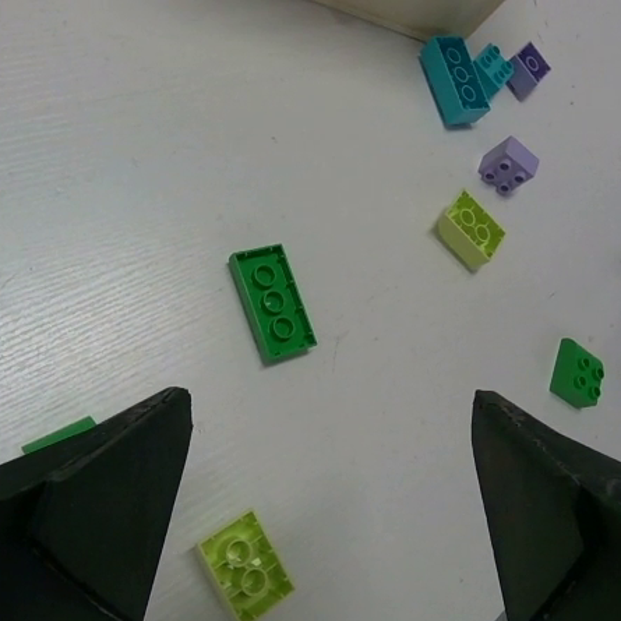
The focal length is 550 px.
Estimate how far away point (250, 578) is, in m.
0.272
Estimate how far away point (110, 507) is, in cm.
10.2
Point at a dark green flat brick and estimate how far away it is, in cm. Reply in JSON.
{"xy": [274, 303], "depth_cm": 32.0}
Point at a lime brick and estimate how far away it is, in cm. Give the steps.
Location: (247, 565)
Endpoints: (222, 528), (266, 610)
Span in pixels = √((266 − 222)² + (610 − 528)²) = 93 px
True span ≈ 4.7 cm
Depth = focal length × true span ÷ span in pixels = 550 × 4.7 ÷ 93 = 27.8 cm
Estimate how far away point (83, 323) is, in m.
0.274
